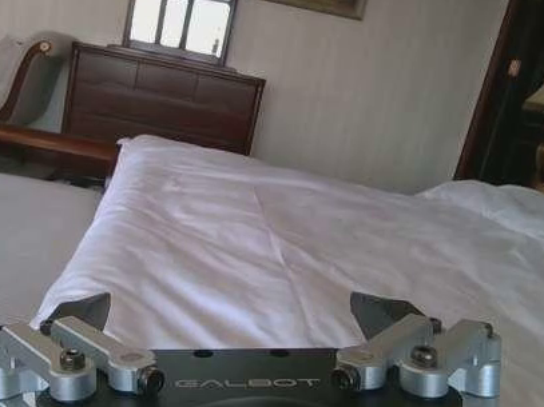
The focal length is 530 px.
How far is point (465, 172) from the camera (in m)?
3.65
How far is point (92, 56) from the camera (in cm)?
305.6
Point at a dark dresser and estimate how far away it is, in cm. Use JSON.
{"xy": [124, 92], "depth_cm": 310.1}
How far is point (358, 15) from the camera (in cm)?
350.2
